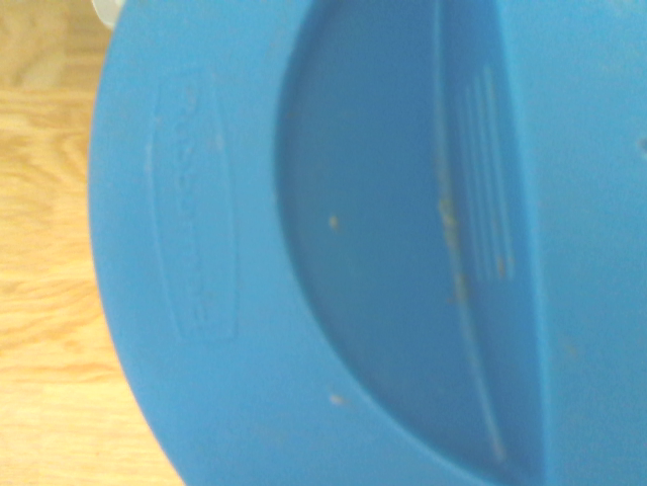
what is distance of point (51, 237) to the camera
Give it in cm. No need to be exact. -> About 31cm.
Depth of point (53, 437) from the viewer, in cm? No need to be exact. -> About 30cm.
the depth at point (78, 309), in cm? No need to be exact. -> About 31cm.
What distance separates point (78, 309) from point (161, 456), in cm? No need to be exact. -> About 8cm.
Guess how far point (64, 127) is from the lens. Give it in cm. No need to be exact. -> About 32cm.
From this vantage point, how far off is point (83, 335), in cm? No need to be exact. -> About 31cm.
